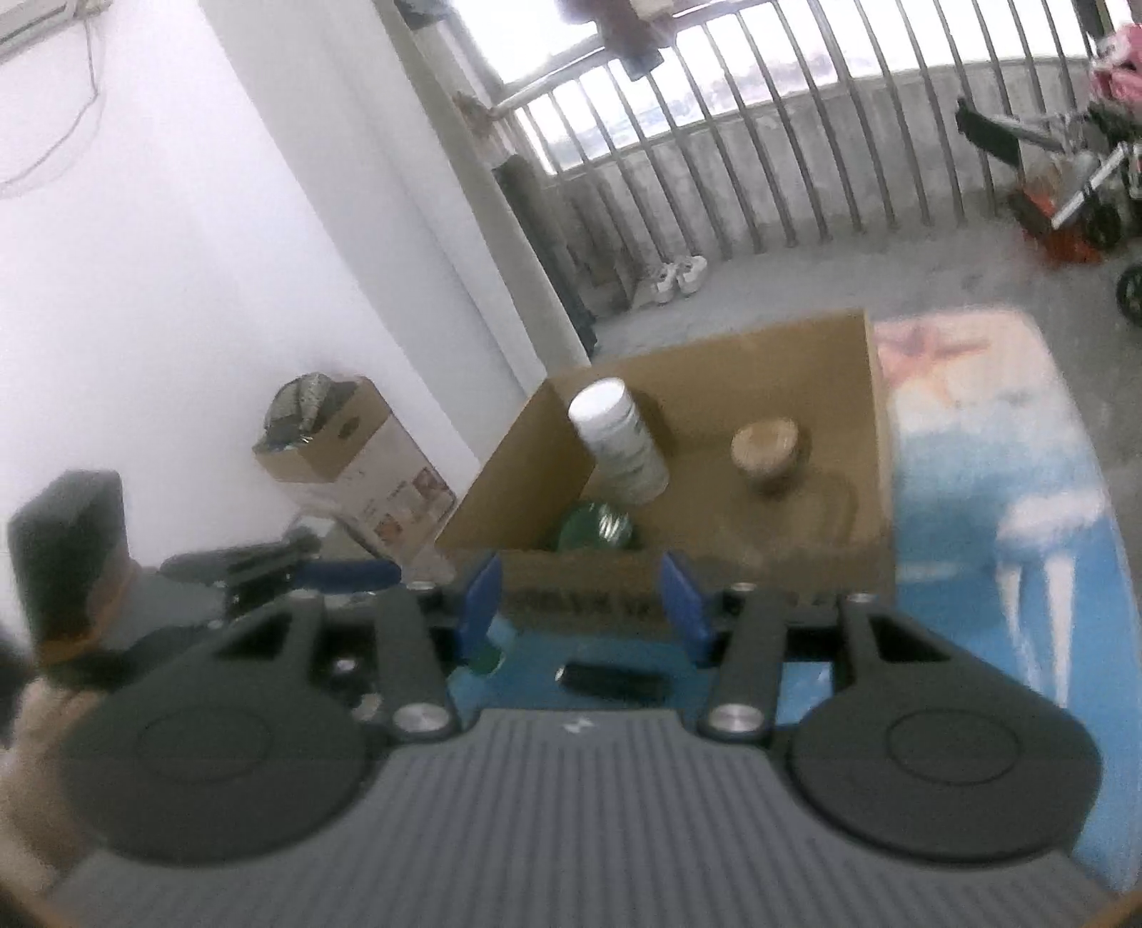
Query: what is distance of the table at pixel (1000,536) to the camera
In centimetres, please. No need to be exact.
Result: about 29 centimetres
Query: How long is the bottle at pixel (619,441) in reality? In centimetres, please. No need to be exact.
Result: about 12 centimetres
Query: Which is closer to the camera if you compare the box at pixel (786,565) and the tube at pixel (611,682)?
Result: the box
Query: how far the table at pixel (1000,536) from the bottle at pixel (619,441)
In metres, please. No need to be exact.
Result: about 0.33 metres
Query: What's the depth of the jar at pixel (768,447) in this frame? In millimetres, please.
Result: about 428 millimetres
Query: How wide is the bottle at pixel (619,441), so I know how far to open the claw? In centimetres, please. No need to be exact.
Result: about 6 centimetres
